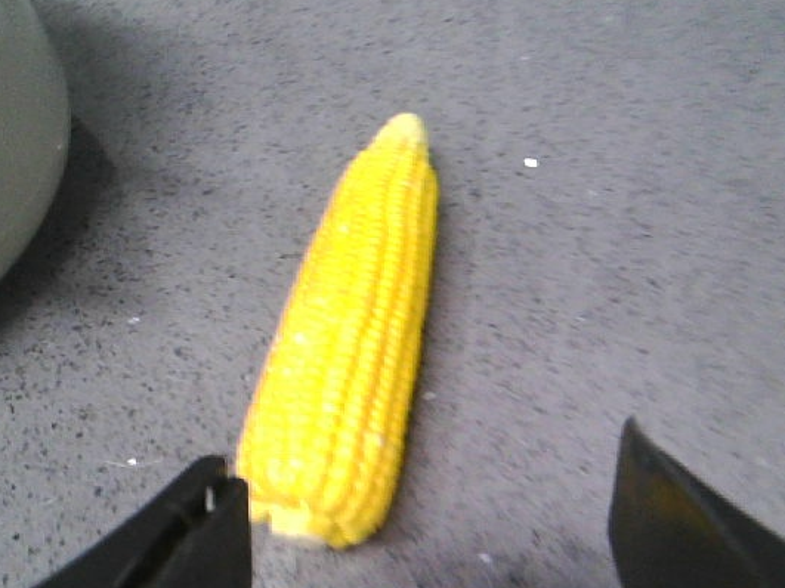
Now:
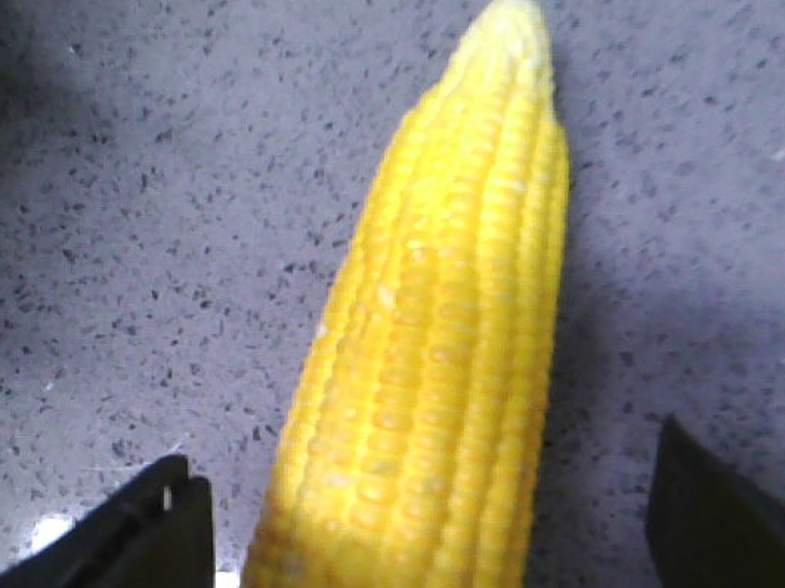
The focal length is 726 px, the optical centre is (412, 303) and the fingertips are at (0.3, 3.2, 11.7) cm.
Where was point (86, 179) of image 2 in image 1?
[160, 214]
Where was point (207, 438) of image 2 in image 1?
[234, 343]
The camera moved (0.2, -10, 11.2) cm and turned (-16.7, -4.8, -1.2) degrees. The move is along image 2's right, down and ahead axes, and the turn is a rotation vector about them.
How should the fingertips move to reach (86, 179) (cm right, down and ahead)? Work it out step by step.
Same point in image 1: (160, 214)
Lens distortion: small
Corrected for the turn = (160, 214) rotated by (16.7, 4.8, 1.2) degrees = (213, -15)
Parallax in y = -15 - 179 = -194 px
Pixels from centre = -15 - 303 = -318 px
Depth = (focal length * move down - pixels from centre * move ahead) / parallax = (726 * (-10) - (-318) * 11.2) / (-194) = (-7260 - (-3561.6)) / (-194) = -3698.4 / (-194) = 19.1 cm
Right of the camera = (x - centre x) * depth / focal length = (86 - 412) * 19.1 / 726 = -8.6 cm
Down from the camera = (y - centre y) * depth / focal length = (179 - 303) * 19.1 / 726 = -3.3 cm
From the fingertips = (right, down, depth) - fingertips = (-8.6, -3.3, 19.1) - (0.3, 3.2, 11.7) = (-8.9, -6.5, 7.4) cm
Would closing now pinch that exact spot? no
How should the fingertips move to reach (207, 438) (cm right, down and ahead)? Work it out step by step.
Same point in image 1: (234, 343)
Lens distortion: small
Corrected for the turn = (234, 343) rotated by (16.7, 4.8, 1.2) degrees = (295, 126)
Parallax in y = 126 - 438 = -312 px
Pixels from centre = 126 - 303 = -177 px
Depth = (focal length * move down - pixels from centre * move ahead) / parallax = (726 * (-10) - (-177) * 11.2) / (-312) = (-7260 - (-1982.4)) / (-312) = -5277.6 / (-312) = 16.9 cm
Right of the camera = (x - centre x) * depth / focal length = (207 - 412) * 16.9 / 726 = -4.8 cm
Down from the camera = (y - centre y) * depth / focal length = (438 - 303) * 16.9 / 726 = 3.1 cm
From the fingertips = (right, down, depth) - fingertips = (-4.8, 3.1, 16.9) - (0.3, 3.2, 11.7) = (-5.1, -0.1, 5.2) cm
Would closing now pinch that exact spot? no
